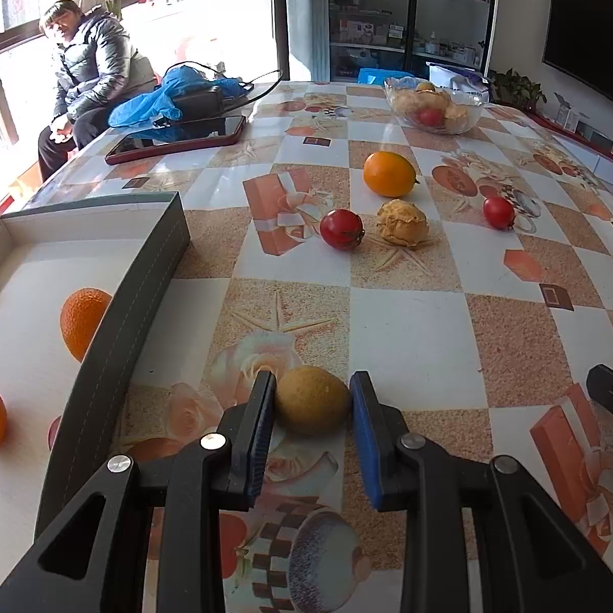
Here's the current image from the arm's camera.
(1) Considering only width, is the small red fruit @ (340, 227) narrow enough to pass between fingers opened to 4 centimeters? True or false?
Solution: true
(2) which way does the blue cloth @ (183, 79) move in the image to get to the small tan fruit @ (312, 403), up or down?
Solution: down
(3) In the picture, is the blue cloth @ (183, 79) further left or further right than the small tan fruit @ (312, 403)?
Solution: left
